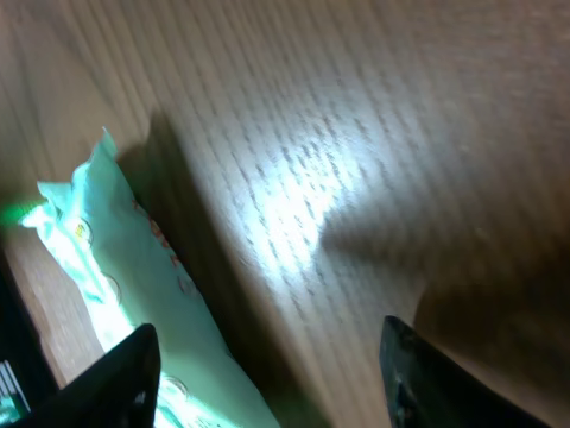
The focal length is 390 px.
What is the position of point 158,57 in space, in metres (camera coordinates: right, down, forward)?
(-0.042, -0.052, 0.125)

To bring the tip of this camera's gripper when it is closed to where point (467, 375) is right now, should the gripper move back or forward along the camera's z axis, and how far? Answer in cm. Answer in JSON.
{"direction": "back", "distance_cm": 2.8}

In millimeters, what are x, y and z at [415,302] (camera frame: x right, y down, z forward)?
(33, 23, 102)

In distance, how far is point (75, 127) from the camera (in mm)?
164

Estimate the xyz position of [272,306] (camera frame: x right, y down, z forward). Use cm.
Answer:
(-0.4, 3.1, 12.9)

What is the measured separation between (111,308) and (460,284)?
0.338 ft

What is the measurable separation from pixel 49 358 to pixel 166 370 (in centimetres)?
20.5

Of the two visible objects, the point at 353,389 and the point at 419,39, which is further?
the point at 353,389

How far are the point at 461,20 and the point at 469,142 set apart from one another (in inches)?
0.96

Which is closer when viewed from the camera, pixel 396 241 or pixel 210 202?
pixel 396 241

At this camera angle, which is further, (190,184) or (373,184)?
(190,184)

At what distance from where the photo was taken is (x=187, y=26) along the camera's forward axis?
0.116 m

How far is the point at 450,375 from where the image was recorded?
0.067 metres

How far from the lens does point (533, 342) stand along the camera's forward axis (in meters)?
0.089

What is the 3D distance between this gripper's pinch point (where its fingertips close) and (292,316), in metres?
0.032

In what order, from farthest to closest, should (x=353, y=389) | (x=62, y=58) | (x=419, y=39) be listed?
1. (x=62, y=58)
2. (x=353, y=389)
3. (x=419, y=39)

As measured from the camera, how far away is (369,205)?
0.101 metres

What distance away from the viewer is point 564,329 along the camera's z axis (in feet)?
0.279

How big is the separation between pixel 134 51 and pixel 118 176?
0.044 meters

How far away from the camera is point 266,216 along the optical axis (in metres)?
0.120

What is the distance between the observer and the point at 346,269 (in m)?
0.110

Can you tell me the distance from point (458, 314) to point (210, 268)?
0.271 feet

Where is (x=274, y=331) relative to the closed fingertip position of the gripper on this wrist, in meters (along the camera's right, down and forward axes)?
(0.003, 0.006, 0.037)

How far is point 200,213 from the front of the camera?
0.136 metres

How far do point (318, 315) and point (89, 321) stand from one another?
0.154m

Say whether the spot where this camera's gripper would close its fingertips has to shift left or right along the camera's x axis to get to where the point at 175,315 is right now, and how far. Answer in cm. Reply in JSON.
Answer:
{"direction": "left", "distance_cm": 3.1}

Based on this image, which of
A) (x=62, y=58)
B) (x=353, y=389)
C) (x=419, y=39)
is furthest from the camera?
(x=62, y=58)
